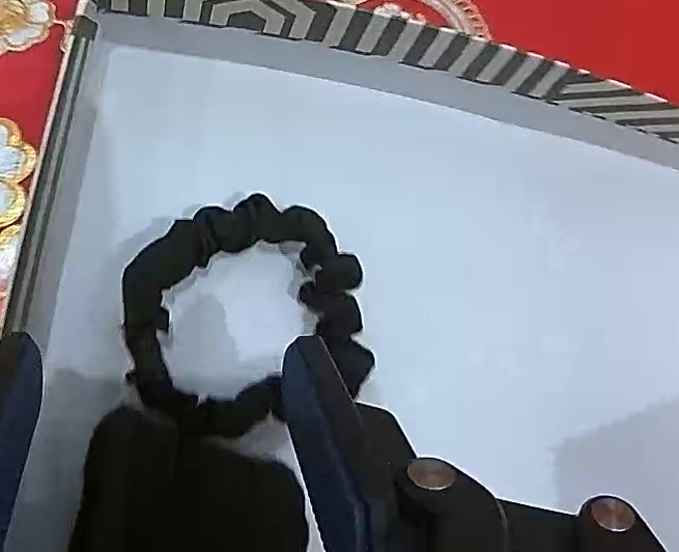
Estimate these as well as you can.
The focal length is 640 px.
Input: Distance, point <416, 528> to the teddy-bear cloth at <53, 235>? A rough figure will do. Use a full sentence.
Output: I can't tell, because I don't see any teddy-bear cloth.
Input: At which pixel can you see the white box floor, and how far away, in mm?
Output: <531, 271>, 205 mm
